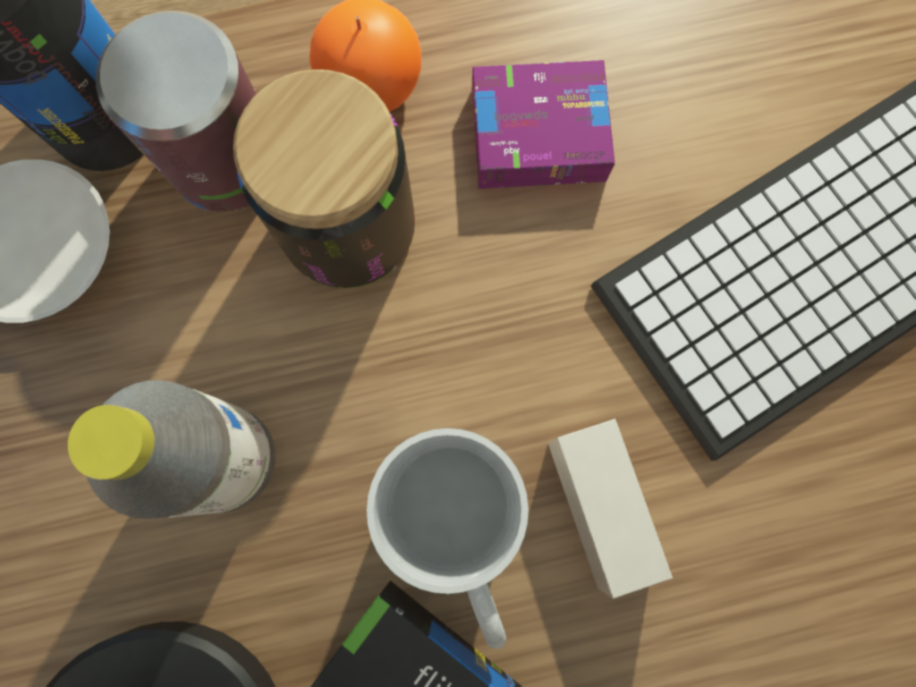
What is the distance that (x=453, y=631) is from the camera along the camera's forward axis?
44.2 centimetres

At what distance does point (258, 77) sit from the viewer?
0.512m

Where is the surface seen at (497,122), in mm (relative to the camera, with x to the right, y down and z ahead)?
(25, -138, 474)

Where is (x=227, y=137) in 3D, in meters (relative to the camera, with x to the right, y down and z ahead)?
(-0.125, -0.112, 0.411)

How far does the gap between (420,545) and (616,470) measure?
0.407 feet

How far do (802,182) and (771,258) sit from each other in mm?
55

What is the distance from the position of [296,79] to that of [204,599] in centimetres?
29.9

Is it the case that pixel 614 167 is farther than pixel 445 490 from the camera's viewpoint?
Yes

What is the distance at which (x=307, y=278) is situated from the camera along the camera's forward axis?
1.591 feet

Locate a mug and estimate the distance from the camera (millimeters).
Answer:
[450,517], 453 millimeters

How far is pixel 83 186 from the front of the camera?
47.6 cm

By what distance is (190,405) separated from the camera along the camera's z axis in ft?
1.152

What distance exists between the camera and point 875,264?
1.551ft

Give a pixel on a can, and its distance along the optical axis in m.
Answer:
[179,102], 0.389 m

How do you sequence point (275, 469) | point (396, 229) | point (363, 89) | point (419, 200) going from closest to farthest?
point (363, 89)
point (396, 229)
point (275, 469)
point (419, 200)

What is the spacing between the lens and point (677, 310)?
0.464 metres

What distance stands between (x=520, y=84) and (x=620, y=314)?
158 mm

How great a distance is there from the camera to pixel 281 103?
0.378 m
